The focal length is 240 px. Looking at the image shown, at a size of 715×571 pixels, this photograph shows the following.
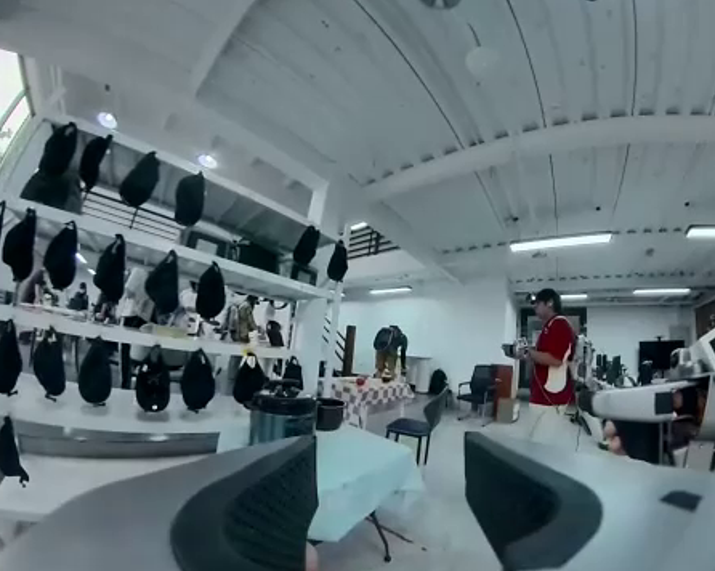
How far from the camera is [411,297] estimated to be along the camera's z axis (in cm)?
539.9

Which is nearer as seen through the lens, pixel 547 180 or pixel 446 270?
pixel 547 180

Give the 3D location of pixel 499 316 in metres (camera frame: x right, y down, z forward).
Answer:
(2.738, 0.564, 4.177)

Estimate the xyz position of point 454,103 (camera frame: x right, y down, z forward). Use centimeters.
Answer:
(68.9, -142.3, 157.2)

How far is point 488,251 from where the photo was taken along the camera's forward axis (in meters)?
3.631

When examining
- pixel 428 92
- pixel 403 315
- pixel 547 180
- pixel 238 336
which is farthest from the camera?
pixel 403 315

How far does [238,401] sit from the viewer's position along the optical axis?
1179 mm

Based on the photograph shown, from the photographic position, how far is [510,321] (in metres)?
4.247

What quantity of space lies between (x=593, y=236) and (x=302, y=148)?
3.138m

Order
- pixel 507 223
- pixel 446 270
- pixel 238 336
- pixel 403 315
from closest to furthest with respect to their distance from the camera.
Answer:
pixel 507 223
pixel 238 336
pixel 446 270
pixel 403 315

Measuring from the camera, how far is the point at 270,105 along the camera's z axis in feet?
6.049

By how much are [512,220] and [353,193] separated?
6.732 feet

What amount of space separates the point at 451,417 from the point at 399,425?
2.367 m

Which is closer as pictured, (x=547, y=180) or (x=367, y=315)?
(x=547, y=180)

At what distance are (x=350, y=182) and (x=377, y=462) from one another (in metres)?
2.667

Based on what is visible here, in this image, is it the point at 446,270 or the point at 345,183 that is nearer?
the point at 345,183

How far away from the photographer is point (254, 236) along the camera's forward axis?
6.358 ft

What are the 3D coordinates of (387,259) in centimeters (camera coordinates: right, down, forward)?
(62.2, -56.9, 513.7)

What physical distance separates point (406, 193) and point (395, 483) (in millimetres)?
2813

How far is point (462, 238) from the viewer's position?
355.2 cm

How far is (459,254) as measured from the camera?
3961 mm

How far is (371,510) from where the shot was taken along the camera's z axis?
0.686m

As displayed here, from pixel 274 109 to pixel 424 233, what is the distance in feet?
8.448
